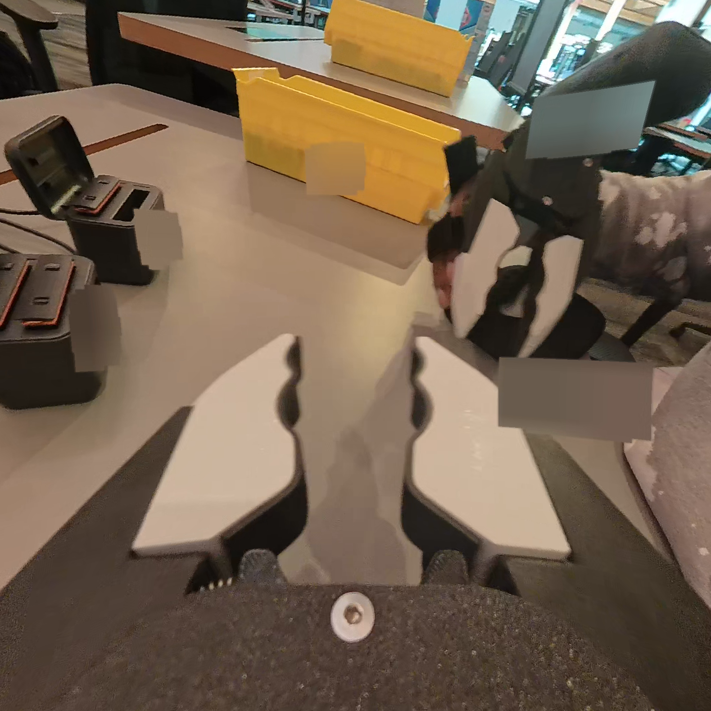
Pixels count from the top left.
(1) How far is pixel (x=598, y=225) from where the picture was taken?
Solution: 252 mm
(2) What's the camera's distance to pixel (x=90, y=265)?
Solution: 213 mm
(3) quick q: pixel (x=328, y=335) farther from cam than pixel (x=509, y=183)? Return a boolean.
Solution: true
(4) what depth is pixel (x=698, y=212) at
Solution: 312 mm
